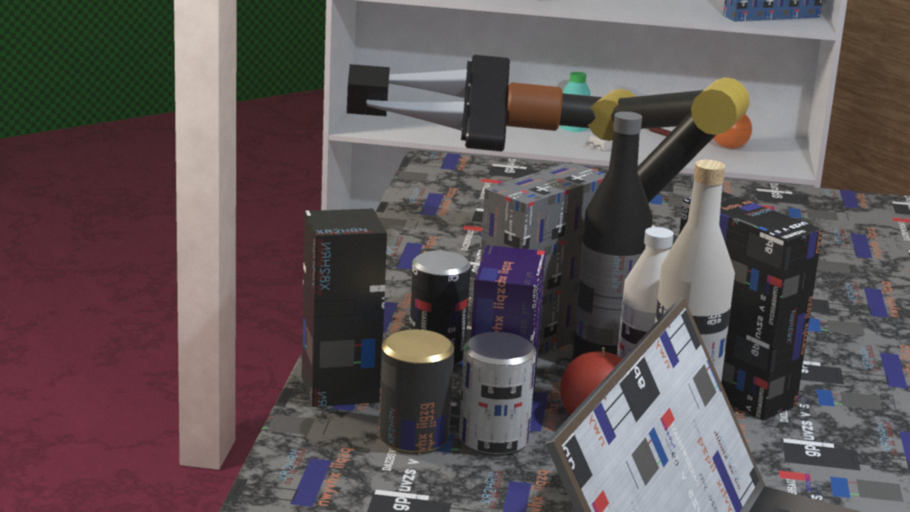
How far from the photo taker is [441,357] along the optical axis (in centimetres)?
165.9

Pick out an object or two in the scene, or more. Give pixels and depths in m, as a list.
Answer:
- can [497,392]: 1.666 m
- box [343,306]: 1.738 m

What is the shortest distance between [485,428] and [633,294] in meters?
0.225

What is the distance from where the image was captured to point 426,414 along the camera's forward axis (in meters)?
1.673

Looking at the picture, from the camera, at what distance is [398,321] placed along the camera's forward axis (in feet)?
6.546

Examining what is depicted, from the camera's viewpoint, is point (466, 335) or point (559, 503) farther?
point (466, 335)

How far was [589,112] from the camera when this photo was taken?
2066 millimetres

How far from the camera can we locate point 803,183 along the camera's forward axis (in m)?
2.836

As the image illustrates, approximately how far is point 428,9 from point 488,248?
133.7 cm

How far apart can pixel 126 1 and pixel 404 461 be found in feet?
12.841

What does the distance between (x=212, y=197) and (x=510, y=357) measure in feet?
5.134

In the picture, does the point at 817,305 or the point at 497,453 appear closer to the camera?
the point at 497,453

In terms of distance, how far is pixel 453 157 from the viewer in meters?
2.579

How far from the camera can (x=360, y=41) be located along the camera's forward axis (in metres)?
3.092

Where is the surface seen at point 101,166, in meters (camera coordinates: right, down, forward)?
(-1.079, -0.274, 5.015)

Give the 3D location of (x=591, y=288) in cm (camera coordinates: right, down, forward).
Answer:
(15.4, 3.6, 185.1)

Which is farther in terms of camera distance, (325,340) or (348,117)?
(348,117)

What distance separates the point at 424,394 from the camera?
1.664m
